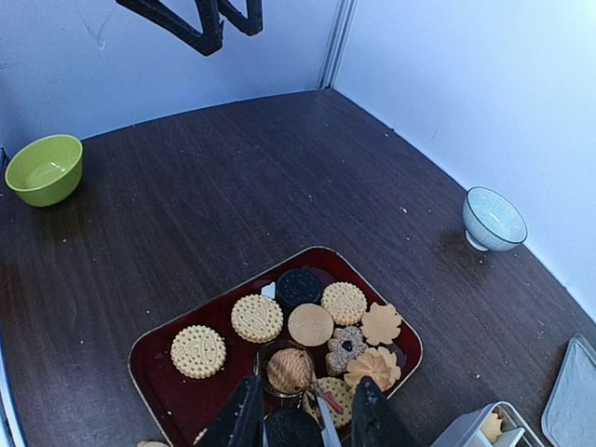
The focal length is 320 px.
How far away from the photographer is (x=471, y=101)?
48.9 centimetres

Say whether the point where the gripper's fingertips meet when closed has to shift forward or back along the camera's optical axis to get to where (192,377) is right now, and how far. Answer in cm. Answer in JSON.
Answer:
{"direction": "forward", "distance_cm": 13.9}

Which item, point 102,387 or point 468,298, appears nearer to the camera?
point 102,387

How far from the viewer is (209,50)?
17.7cm

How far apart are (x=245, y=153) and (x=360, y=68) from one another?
0.385 m

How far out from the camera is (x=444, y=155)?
57.6cm

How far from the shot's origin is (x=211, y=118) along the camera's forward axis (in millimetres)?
513

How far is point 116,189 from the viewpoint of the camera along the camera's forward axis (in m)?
0.361

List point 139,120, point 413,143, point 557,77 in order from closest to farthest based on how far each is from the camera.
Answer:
point 557,77
point 139,120
point 413,143

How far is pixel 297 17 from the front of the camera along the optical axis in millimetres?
566

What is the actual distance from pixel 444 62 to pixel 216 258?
52.1cm

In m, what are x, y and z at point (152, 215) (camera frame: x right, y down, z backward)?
(-0.179, -0.007, -0.347)

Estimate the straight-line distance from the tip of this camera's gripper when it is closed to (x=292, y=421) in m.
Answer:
0.152

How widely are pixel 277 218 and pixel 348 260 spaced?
9.9cm

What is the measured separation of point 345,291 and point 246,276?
0.104 m

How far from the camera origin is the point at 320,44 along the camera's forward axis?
652 millimetres

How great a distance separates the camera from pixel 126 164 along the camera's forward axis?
1.295 ft

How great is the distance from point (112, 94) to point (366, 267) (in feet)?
1.640

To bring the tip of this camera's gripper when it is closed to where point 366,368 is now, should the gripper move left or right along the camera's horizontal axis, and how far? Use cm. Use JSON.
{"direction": "right", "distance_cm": 5.4}

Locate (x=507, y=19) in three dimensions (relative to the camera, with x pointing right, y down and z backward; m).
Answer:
(0.339, -0.336, -0.373)

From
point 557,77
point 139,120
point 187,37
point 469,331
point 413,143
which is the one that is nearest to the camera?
point 187,37

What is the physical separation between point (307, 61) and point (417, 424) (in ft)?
2.334

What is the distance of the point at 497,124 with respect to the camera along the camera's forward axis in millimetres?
465

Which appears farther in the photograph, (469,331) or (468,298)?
(468,298)

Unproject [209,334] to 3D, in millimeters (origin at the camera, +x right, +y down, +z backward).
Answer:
(-81, 99, -256)

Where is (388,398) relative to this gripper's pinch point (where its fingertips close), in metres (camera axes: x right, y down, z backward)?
(0.074, 0.101, -0.150)

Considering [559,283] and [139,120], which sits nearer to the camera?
[559,283]
